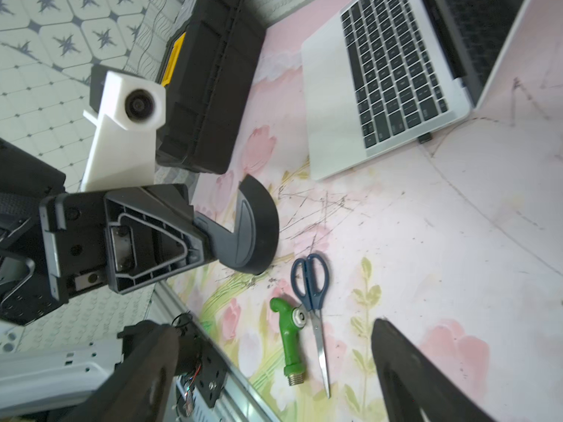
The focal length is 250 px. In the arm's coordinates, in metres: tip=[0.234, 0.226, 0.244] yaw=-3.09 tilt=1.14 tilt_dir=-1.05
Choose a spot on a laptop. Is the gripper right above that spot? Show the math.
Laptop: at (400, 61)
Where the gripper would land: (440, 336)
Gap right in the image ~ 0.042 m, after correcting for the viewing angle (in raw pixels, the point is left of the landing spot)
Gap up in the image ~ 0.316 m
Image right, in the arm's axes = (cos(yaw), sin(yaw)) = (cos(-3.09), sin(-3.09)) = (-0.999, -0.052)
Image up, in the arm's axes = (-sin(yaw), cos(yaw)) = (0.052, -0.999)
Move = gap right * image right + gap up * image up = 0.042 * (-0.999, -0.052) + 0.316 * (0.052, -0.999) = (-0.026, -0.318) m
New position = tip + move = (0.234, 0.226) + (-0.026, -0.318) = (0.208, -0.092) m
Distance to move = sqrt((-0.026)**2 + (-0.318)**2) = 0.319 m
Lined up (within 0.02 m)? 0.319 >= 0.02, so no
